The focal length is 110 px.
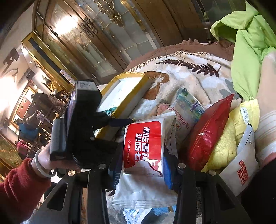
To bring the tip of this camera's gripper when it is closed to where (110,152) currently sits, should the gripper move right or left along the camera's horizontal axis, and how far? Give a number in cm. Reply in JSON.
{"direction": "left", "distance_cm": 4.4}

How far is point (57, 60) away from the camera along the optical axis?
1662 mm

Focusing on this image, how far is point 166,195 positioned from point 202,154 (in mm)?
62

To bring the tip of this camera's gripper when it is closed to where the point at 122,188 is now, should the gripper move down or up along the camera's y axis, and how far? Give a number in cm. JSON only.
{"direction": "down", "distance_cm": 3.7}

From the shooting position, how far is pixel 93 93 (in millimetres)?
97

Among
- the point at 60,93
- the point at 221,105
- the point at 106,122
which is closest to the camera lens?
the point at 221,105

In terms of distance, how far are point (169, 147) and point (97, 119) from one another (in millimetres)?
144

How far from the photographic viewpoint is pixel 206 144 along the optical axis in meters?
0.105

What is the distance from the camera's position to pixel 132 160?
0.101m

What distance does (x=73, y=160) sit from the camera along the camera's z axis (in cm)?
12.0

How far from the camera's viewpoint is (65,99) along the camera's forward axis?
9.579 ft

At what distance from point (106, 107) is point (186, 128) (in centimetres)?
29.1

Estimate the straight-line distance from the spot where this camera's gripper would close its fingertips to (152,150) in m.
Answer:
0.033

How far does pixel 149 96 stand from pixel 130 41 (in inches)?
37.12

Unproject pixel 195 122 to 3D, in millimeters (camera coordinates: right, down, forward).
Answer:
(100, 8, 175)

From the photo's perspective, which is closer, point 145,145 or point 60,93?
point 145,145

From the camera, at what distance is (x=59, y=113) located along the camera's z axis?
262.6cm

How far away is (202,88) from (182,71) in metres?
0.099

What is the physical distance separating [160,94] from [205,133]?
0.160m

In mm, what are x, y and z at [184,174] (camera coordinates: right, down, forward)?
(32, 41, 65)

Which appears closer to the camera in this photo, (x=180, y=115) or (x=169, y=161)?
(x=169, y=161)

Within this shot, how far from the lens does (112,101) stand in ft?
1.230

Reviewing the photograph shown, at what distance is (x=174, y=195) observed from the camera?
0.259 ft

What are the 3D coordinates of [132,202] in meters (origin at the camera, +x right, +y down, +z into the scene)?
(-0.008, 0.085, 0.082)

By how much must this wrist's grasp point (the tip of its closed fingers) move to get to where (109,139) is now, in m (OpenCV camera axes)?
(-0.081, 0.020, 0.139)

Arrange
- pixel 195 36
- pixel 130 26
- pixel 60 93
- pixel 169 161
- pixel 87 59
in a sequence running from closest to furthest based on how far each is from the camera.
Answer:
pixel 169 161
pixel 195 36
pixel 130 26
pixel 87 59
pixel 60 93

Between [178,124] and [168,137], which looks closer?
[168,137]
